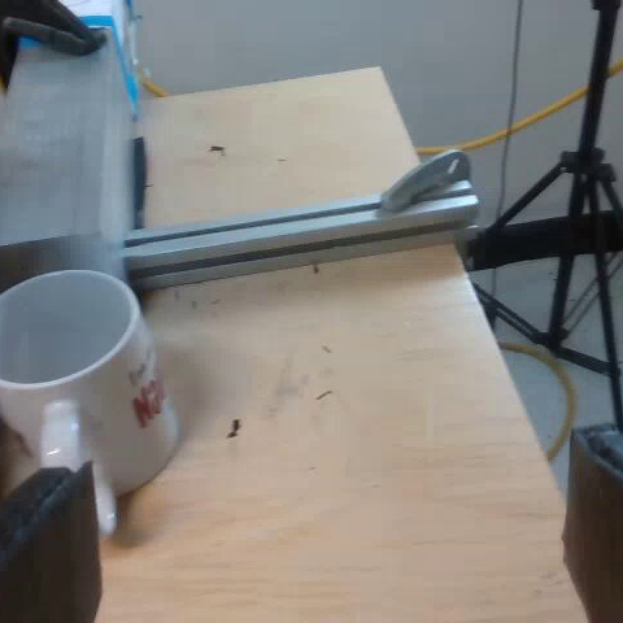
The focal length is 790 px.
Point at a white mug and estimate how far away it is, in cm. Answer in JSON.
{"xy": [122, 388], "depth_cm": 37.7}
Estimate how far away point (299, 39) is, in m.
1.171
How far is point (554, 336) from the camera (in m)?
1.368
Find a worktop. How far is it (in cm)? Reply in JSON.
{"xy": [375, 441], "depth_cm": 43.0}
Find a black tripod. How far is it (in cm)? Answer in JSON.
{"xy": [589, 195], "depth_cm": 115.5}
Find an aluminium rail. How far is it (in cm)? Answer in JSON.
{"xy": [299, 234], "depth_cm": 52.1}
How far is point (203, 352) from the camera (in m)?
0.491
